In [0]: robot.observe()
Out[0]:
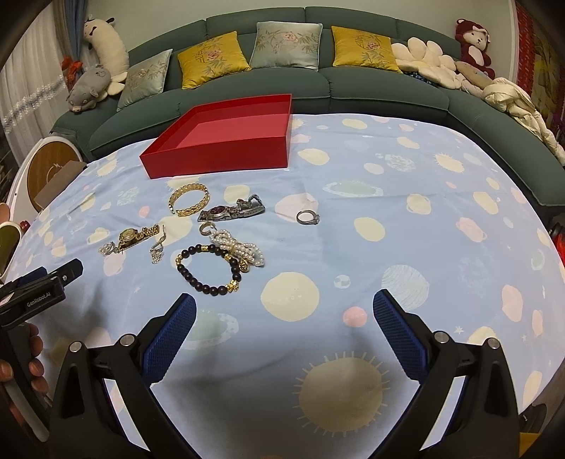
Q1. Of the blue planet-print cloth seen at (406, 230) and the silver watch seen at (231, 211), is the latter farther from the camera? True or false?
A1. True.

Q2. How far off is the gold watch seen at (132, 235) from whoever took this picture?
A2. Approximately 22.4 cm.

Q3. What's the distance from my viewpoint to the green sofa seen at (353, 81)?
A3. Approximately 79.7 cm.

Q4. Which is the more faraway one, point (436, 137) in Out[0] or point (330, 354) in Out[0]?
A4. Point (436, 137) in Out[0].

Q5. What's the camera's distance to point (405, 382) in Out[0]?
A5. Approximately 11.3 cm.

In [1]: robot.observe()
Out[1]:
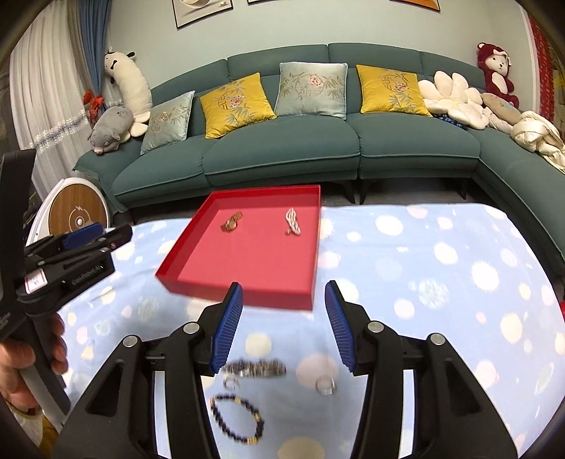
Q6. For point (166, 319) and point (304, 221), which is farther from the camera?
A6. Point (304, 221).

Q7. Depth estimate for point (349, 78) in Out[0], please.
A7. Approximately 80.8 cm.

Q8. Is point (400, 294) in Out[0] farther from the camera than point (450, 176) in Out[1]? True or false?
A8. False.

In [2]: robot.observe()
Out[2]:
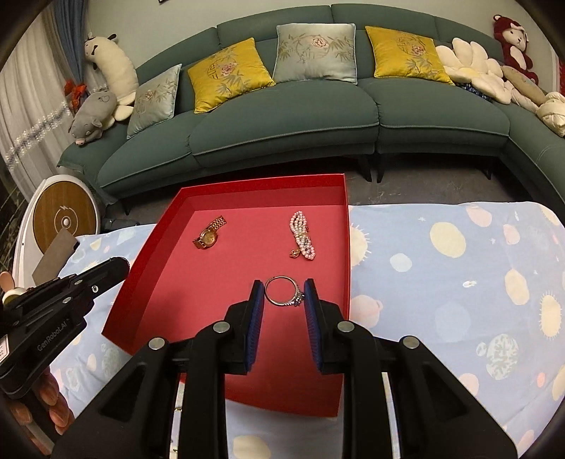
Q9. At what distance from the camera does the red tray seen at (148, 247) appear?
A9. Approximately 24.0 cm.

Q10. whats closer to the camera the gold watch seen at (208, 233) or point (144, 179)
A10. The gold watch seen at (208, 233).

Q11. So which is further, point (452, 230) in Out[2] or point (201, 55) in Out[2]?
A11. Point (201, 55) in Out[2].

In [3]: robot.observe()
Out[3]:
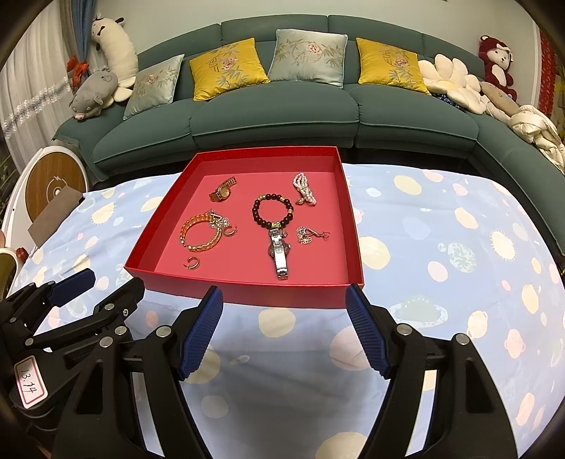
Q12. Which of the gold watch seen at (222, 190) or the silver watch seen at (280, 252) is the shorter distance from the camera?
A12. The silver watch.

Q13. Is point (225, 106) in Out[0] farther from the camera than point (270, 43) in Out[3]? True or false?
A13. False.

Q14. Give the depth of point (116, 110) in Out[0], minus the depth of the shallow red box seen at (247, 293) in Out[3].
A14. 83.4 cm.

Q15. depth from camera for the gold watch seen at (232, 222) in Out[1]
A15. Approximately 43.0 cm.

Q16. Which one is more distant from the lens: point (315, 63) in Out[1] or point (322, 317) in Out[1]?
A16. Point (315, 63) in Out[1].

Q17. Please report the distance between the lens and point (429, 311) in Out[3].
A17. Approximately 17.8 cm.

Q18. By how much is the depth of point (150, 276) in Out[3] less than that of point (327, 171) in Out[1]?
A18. 73.2 cm.

